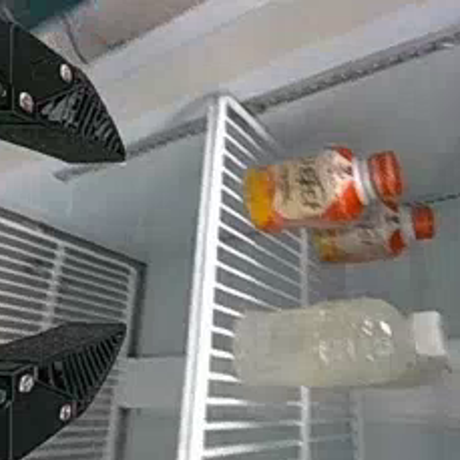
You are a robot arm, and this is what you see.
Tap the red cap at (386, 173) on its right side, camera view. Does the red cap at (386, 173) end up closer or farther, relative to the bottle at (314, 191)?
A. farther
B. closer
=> B. closer
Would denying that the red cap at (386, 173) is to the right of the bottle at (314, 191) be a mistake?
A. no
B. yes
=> B. yes
